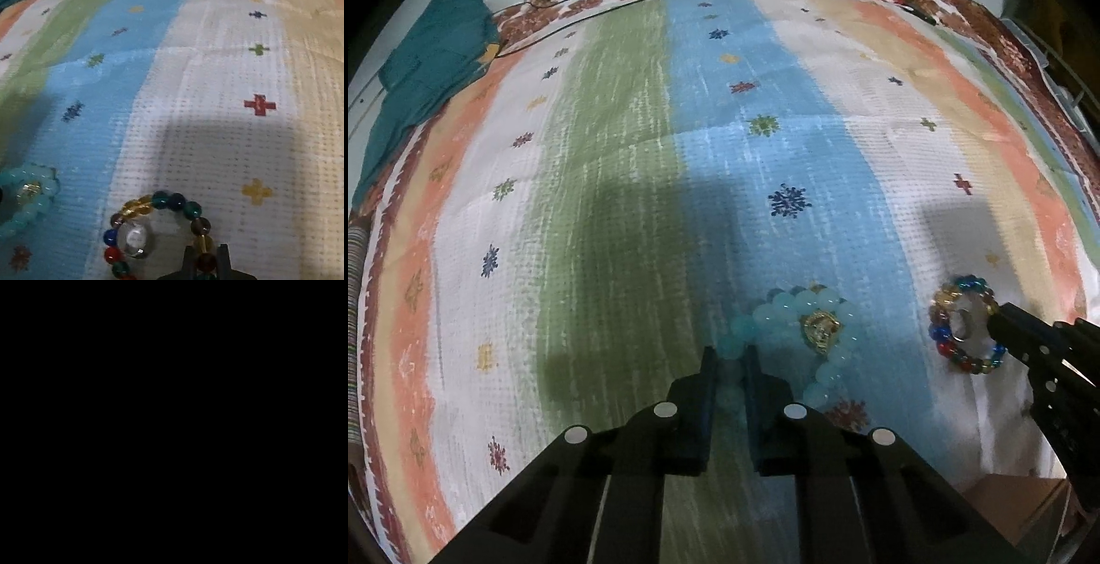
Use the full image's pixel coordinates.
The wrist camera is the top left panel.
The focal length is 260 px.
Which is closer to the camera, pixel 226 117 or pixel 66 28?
pixel 226 117

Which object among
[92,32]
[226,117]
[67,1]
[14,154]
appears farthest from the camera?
[67,1]

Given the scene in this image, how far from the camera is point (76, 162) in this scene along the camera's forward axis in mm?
170

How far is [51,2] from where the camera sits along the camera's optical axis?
16.07 inches

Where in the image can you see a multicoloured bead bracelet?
(164, 204)

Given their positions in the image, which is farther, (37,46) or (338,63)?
(37,46)

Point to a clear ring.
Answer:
(134, 239)

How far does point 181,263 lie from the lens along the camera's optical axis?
0.12 m

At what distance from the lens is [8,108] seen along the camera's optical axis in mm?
233

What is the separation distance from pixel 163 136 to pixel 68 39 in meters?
0.21

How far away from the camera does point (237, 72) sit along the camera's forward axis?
184 millimetres

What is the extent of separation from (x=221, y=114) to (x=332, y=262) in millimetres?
109

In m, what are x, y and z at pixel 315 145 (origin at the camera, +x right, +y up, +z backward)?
(0.083, 0.000, -0.138)

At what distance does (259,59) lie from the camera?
188mm

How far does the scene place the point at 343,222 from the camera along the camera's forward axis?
0.11m

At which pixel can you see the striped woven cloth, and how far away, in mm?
(296,149), 139 mm

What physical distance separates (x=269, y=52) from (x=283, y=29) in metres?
0.04

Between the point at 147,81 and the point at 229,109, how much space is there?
0.07 metres

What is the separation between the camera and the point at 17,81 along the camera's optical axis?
0.852ft

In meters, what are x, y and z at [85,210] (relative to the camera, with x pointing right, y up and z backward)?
(-0.053, -0.040, -0.147)
